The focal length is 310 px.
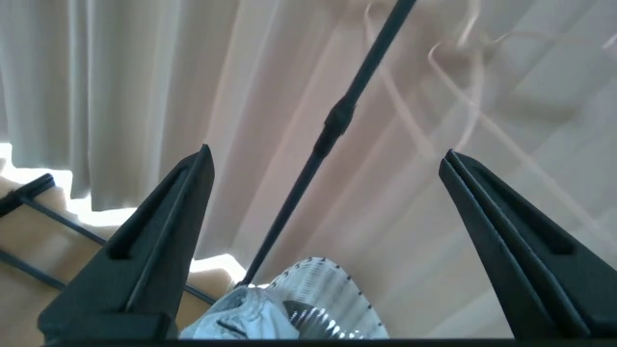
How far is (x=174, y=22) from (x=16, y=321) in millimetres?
769

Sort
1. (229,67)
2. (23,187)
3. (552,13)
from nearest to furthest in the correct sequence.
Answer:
(552,13) → (229,67) → (23,187)

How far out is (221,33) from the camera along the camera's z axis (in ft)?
2.015

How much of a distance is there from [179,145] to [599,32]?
885 mm

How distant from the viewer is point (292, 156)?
0.802 m

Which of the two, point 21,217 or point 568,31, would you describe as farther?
point 21,217

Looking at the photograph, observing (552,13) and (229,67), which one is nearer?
(552,13)

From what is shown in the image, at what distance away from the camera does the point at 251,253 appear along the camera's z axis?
3.450ft

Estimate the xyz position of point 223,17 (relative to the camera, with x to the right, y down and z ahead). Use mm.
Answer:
(-157, -295, 591)

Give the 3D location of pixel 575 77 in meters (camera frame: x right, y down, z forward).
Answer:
(0.496, -0.174, 0.564)

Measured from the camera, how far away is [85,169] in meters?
0.945

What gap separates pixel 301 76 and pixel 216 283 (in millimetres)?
663

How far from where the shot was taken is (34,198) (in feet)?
2.975

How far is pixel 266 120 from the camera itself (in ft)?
2.438

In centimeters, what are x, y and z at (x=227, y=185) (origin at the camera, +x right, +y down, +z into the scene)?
(-22.9, 3.9, 91.3)

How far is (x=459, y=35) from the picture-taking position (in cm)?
55.3

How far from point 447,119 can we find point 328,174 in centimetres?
31.5

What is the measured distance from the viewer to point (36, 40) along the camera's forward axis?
67.5cm

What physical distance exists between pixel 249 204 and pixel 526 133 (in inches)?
28.55

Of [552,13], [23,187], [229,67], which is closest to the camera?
[552,13]

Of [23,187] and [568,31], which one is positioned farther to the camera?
[23,187]

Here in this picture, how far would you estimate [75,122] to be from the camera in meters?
0.838

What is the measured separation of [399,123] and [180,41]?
491mm
